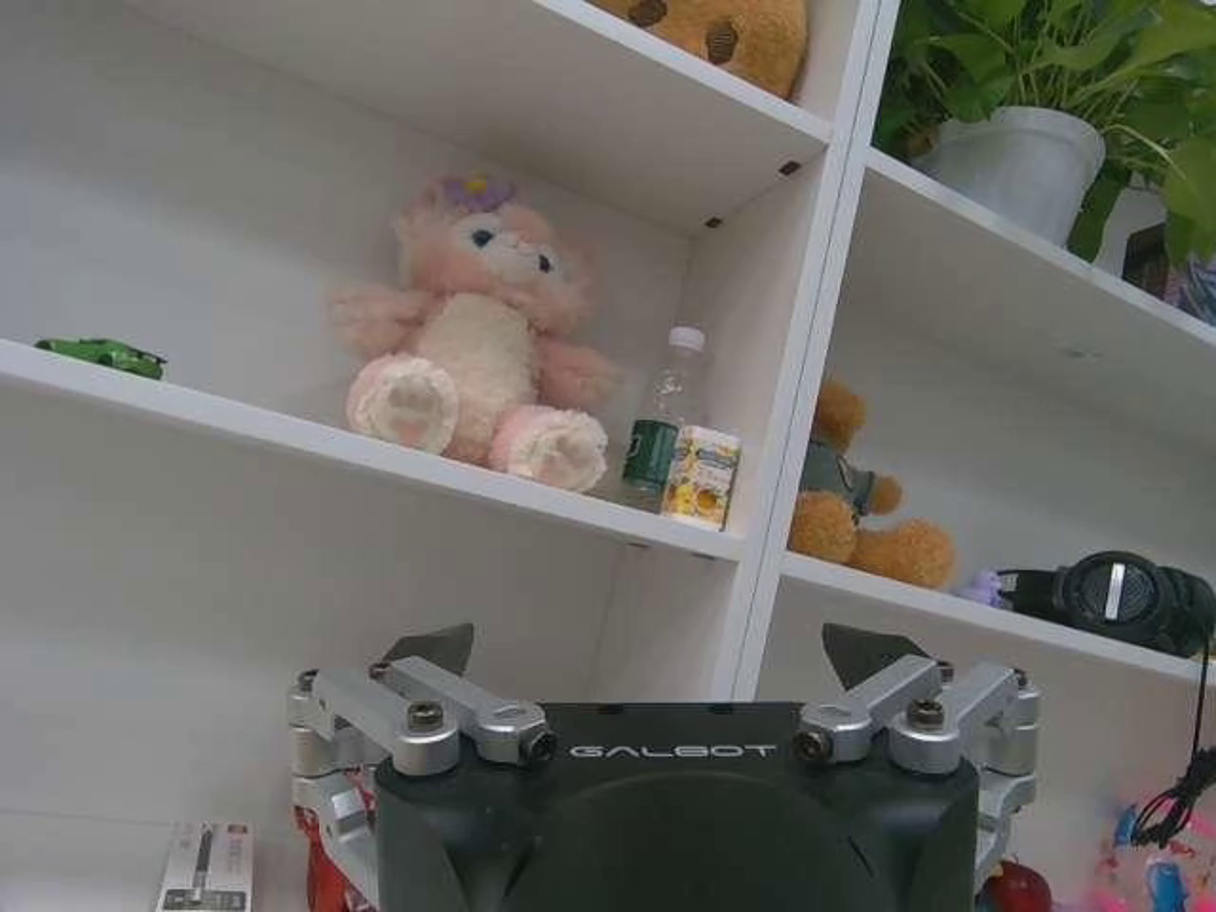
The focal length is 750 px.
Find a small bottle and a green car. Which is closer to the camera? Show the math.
Small bottle: at (673, 403), depth ~ 66.1 cm
Green car: at (120, 352), depth ~ 48.6 cm
Comparison: 48.6 < 66.1
Closer to the camera: green car
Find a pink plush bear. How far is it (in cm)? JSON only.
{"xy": [479, 276], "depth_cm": 62.1}
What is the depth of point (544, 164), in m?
0.739
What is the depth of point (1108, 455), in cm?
105.2
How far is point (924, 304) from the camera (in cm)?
84.9
